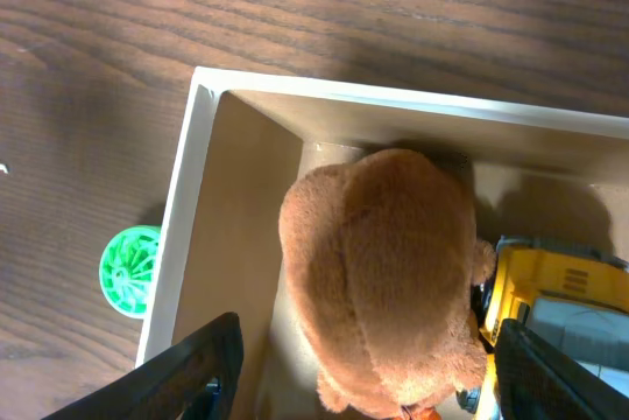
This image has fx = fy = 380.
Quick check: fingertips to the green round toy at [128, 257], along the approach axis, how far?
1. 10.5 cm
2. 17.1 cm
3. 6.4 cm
1
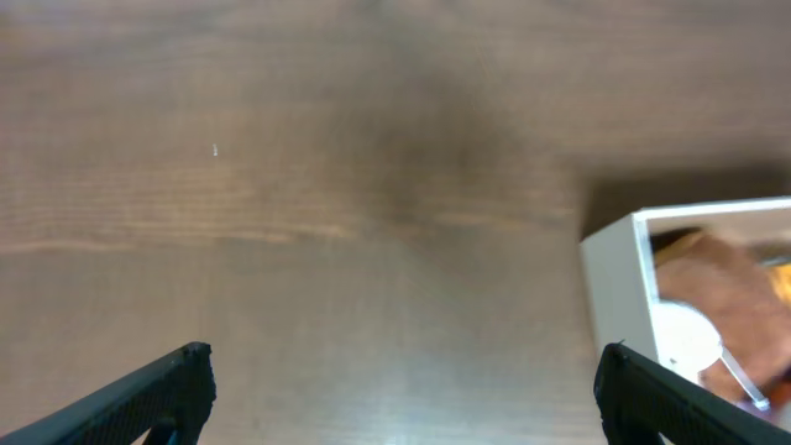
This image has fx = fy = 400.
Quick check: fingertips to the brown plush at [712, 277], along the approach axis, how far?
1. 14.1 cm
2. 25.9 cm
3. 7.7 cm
1
